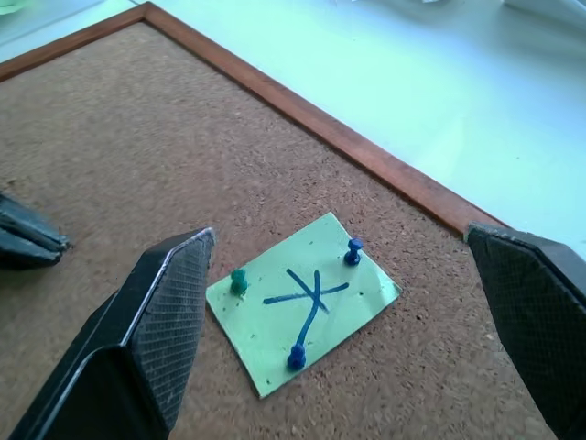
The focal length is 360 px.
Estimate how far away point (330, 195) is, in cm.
19.3
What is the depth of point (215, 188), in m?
0.20
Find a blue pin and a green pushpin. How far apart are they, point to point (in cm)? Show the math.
Blue pin: at (352, 257), depth ~ 16.9 cm
Green pushpin: at (239, 286), depth ~ 16.0 cm
Offset in the image plane ~ 5.3 cm
Depth offset = 16.9 - 16.0 = 0.9 cm
Total distance = sqrt(offset in the image plane**2 + depth offset**2) = sqrt(5.3**2 + 0.9**2) = 5.4 cm
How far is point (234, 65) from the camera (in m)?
0.26
